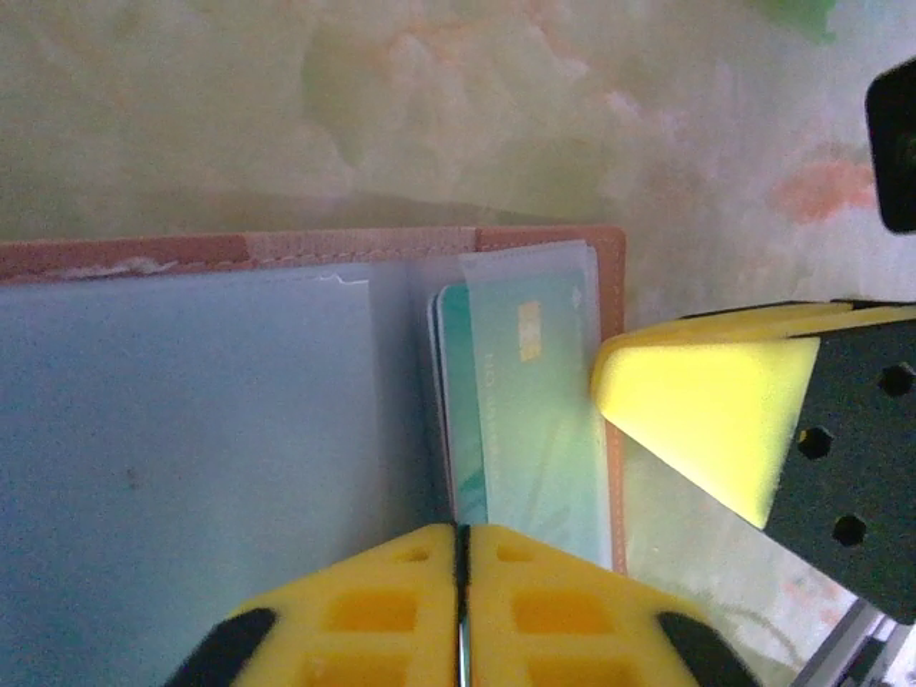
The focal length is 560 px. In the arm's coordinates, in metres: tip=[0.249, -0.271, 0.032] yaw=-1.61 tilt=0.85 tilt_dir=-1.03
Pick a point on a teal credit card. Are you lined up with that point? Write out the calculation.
Teal credit card: at (523, 421)
Where the gripper would land if lowered straight down: (422, 500)
Error right in the picture ≈ 0.024 m
Error up in the picture ≈ 0.012 m
Picture right, in the arm's axes = (cos(yaw), sin(yaw)) = (cos(-1.61), sin(-1.61)) = (-0.039, -0.999)
Picture up, in the arm's axes = (-sin(yaw), cos(yaw)) = (0.999, -0.039)
Move = error right · picture right + error up · picture up = 0.024 · (-0.039, -0.999) + 0.012 · (0.999, -0.039) = (0.011, -0.024) m
Target = tip + move = (0.249, -0.271) + (0.011, -0.024) = (0.260, -0.295) m
Length of the move = √(0.011² + (-0.024)²) = 0.026 m
Lined up (within 0.02 m)? 0.026 ≥ 0.02, so no
